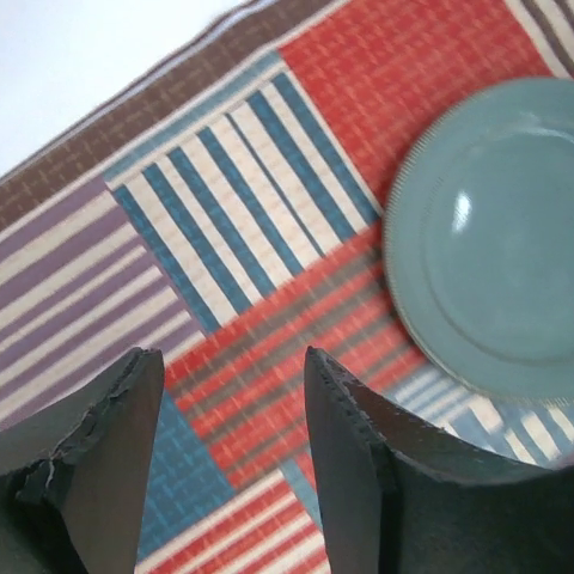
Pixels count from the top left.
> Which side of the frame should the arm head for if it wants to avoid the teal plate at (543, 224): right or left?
left
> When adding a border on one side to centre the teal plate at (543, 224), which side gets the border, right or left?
right
